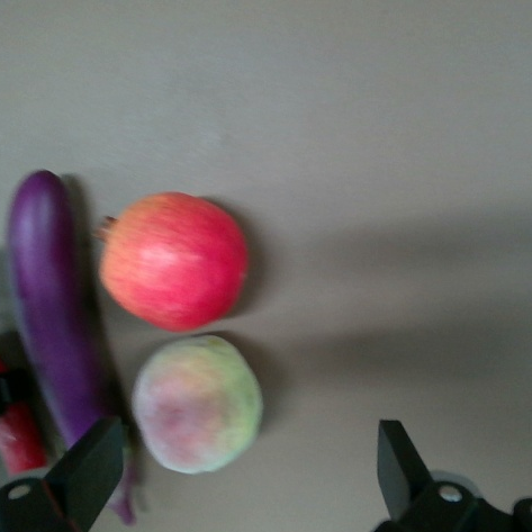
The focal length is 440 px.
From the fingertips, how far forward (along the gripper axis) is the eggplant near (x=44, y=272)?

10.4 cm

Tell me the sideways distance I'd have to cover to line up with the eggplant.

13.2 cm to the left

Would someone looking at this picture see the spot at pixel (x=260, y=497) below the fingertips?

yes

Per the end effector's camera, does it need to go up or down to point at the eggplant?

up

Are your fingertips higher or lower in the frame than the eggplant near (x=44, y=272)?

lower

